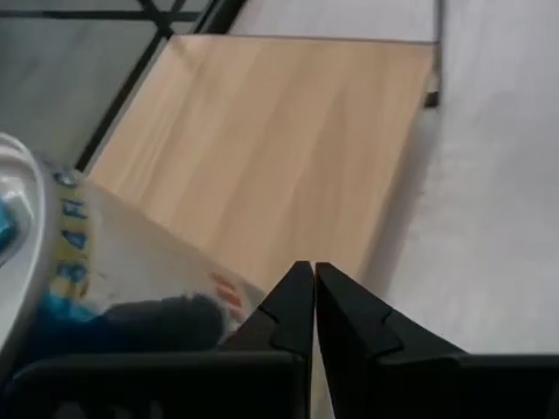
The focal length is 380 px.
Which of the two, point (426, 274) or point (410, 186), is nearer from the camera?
point (426, 274)

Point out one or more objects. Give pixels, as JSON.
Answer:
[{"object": "blue-labelled can", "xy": [6, 279]}]

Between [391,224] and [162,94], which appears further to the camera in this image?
[162,94]

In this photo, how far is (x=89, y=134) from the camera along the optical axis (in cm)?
186.1

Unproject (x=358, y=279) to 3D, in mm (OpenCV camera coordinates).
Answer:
(35, 31, 168)

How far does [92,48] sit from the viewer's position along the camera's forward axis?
217.0cm

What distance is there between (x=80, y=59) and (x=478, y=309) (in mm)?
2517

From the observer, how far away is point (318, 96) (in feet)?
0.705

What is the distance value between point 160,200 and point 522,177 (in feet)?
0.673

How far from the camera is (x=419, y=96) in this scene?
0.190 metres

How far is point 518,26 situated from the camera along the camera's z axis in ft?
0.790

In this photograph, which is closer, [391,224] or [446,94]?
[391,224]

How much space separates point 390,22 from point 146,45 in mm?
1998

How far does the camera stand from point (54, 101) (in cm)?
210.2

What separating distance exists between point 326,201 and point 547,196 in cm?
11.6

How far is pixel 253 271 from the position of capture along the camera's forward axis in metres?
0.186

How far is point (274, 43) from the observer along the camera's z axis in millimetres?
247

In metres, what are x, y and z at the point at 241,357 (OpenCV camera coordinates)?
(-0.004, 0.014, 0.035)
